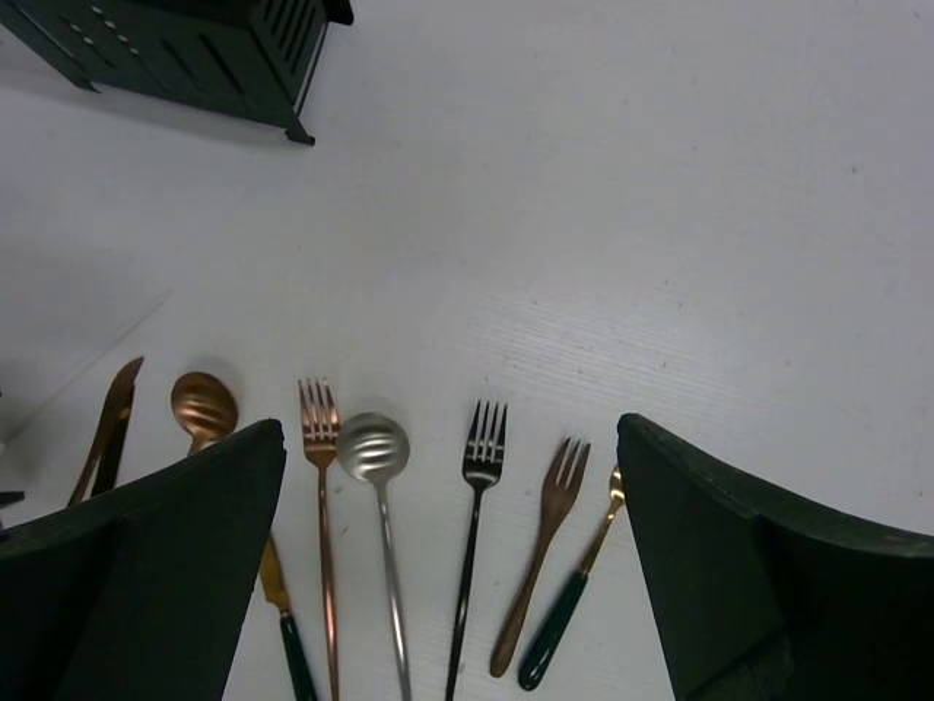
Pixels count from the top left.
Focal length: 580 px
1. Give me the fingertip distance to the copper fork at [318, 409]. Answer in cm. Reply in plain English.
I estimate 26.4 cm.
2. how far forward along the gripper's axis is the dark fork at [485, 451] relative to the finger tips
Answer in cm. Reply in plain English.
11.9 cm along the approach axis.
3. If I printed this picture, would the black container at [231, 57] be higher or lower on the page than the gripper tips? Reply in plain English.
In the picture, the black container at [231, 57] appears higher than the gripper tips.
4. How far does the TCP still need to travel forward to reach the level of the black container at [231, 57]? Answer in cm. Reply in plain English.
Estimated 26.1 cm.
